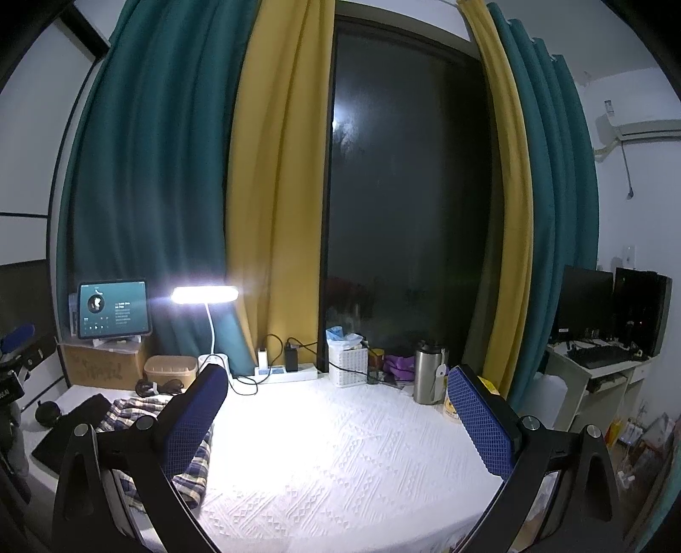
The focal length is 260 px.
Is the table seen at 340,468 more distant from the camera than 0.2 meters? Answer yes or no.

Yes.

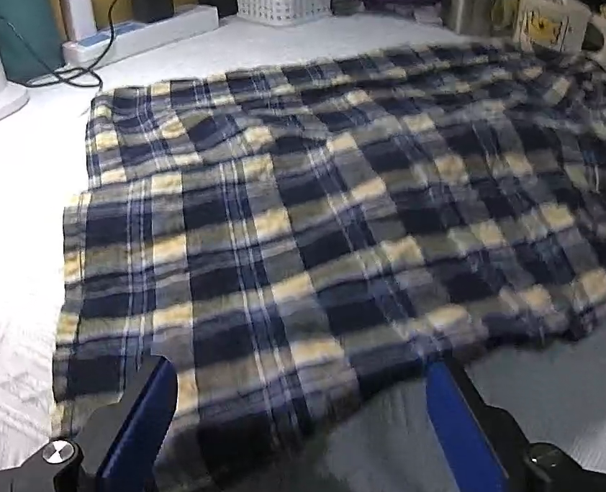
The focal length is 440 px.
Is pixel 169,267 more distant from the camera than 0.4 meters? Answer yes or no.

No.

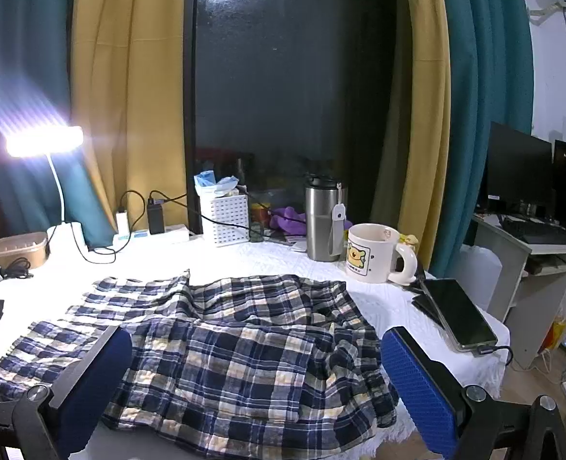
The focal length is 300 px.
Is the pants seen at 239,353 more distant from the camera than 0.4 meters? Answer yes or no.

No.

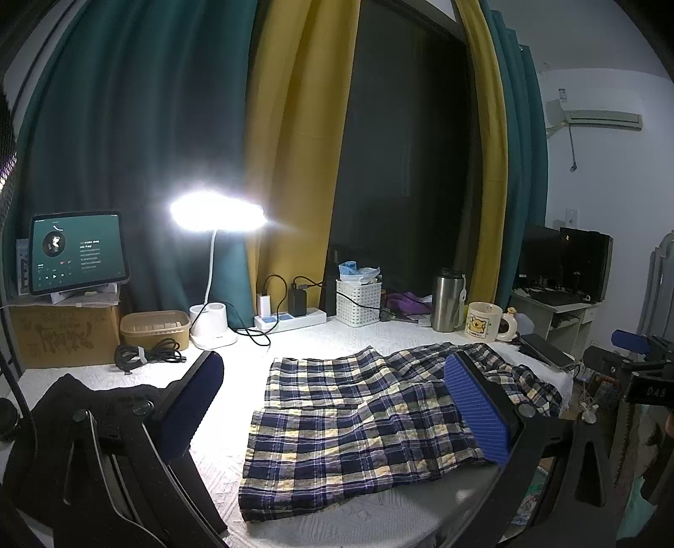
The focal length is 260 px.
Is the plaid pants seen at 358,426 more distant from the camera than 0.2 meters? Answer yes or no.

Yes.

